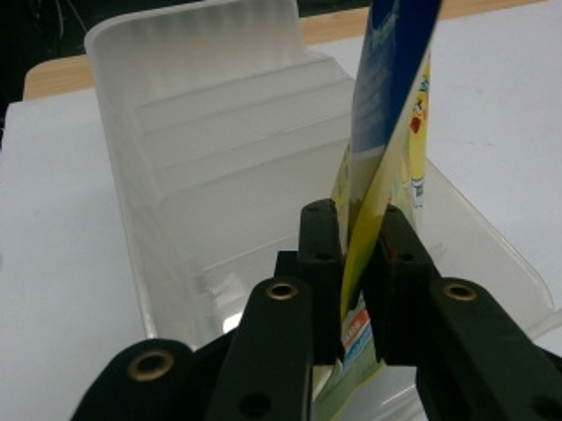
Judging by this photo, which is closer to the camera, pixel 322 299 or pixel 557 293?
pixel 322 299

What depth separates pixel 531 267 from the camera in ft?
0.677

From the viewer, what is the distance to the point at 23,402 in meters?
0.180

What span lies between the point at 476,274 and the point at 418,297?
155 mm

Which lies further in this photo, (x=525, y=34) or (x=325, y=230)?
(x=525, y=34)

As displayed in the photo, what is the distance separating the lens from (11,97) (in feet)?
3.559

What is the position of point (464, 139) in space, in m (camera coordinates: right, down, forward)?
(0.138, -0.053, 0.275)

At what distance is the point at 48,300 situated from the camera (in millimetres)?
212

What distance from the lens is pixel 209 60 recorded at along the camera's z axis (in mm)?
253

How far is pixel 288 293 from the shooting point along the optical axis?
0.073 metres

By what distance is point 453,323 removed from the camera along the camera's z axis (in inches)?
2.40

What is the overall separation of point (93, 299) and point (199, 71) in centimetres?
15.4

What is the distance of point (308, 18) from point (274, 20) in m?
0.212

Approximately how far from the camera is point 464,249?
0.709 feet

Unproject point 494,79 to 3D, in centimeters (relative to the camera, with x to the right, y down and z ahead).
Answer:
(18.9, -11.6, 32.2)

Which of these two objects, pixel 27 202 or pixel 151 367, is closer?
pixel 151 367

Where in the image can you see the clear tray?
[204,167]

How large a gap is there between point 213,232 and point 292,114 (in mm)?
88
